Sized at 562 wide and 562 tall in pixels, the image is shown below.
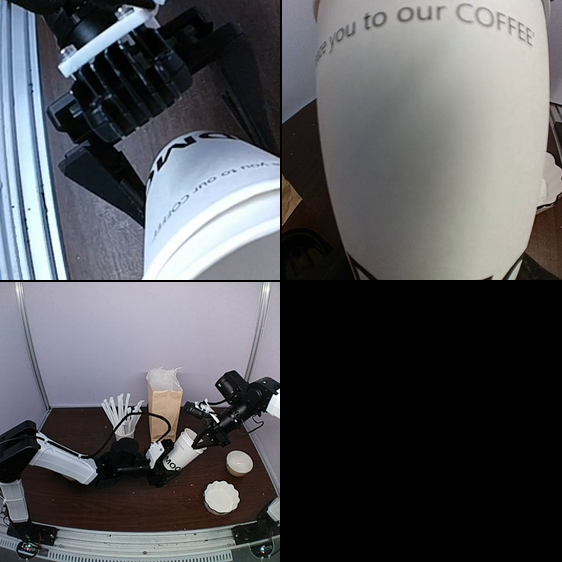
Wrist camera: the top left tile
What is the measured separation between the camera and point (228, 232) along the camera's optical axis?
80 millimetres

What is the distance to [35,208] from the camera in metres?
0.39

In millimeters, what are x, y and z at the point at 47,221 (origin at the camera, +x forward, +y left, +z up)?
(380, 102, -91)

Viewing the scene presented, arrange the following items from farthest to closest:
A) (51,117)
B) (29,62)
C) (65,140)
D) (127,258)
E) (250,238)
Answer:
(29,62) > (65,140) > (127,258) > (51,117) > (250,238)

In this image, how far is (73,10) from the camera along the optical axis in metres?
0.19

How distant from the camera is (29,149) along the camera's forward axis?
1.345 feet

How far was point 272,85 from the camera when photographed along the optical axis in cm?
34.9

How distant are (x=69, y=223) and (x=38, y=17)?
0.29 m

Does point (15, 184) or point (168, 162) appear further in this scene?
point (15, 184)

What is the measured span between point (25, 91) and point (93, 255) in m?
0.22

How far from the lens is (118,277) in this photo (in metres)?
0.34

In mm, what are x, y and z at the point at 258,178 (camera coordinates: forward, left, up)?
(93, -32, -11)

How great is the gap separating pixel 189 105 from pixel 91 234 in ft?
0.56

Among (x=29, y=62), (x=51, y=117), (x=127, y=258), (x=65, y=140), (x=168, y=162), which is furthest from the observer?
(x=29, y=62)

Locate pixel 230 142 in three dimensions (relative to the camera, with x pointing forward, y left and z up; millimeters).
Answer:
(154, -40, -1)

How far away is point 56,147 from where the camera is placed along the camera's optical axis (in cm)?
40.0

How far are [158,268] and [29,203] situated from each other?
334 mm

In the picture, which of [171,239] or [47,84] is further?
[47,84]

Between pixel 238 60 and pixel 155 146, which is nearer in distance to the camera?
pixel 238 60

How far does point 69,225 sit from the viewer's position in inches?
14.60

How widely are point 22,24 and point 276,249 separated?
45.3cm

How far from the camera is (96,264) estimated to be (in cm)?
35.1

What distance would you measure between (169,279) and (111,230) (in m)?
0.28
